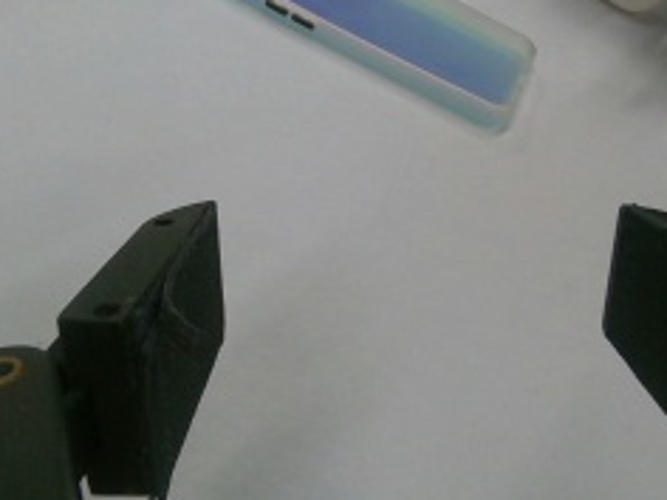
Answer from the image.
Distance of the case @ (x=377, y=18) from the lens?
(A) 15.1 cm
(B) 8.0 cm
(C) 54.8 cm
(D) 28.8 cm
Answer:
D
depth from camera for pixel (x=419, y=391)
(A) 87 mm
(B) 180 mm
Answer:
B
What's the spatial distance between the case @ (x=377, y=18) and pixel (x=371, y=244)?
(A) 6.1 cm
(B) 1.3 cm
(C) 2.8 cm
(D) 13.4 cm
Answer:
D
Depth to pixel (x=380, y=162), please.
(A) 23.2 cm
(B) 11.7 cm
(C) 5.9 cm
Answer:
A
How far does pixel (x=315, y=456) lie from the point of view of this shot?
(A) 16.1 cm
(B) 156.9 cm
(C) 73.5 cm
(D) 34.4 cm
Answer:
A
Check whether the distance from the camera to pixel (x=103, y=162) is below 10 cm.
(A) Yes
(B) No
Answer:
B
